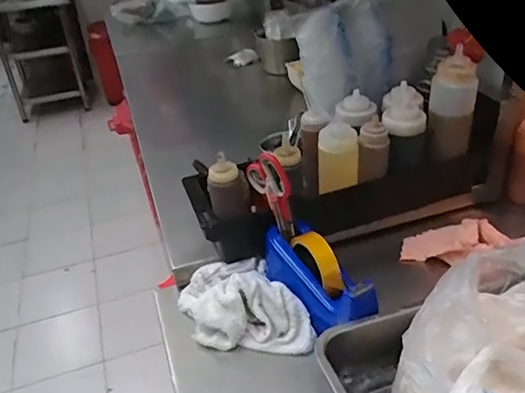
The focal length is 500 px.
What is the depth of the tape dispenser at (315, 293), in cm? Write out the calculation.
Endpoints: (265, 247), (377, 313)
Real span ≈ 17.9 cm
Span in pixels = √((377 - 265)² + (313 - 247)²) = 130 px
Depth = focal length × real span / span in pixels = 500 × 17.9 / 130 = 68.8 cm
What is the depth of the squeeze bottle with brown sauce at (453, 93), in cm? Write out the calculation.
Endpoints: (460, 42), (443, 158)
Real span ≈ 18.6 cm
Span in pixels = √((460 - 443)² + (158 - 42)²) = 117 px
Depth = focal length × real span / span in pixels = 500 × 18.6 / 117 = 79.5 cm
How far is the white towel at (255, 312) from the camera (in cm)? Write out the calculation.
Endpoints: (177, 305), (304, 305)
Real span ≈ 18.0 cm
Span in pixels = 304 - 177 = 127 px
Depth = focal length × real span / span in pixels = 500 × 18.0 / 127 = 70.9 cm
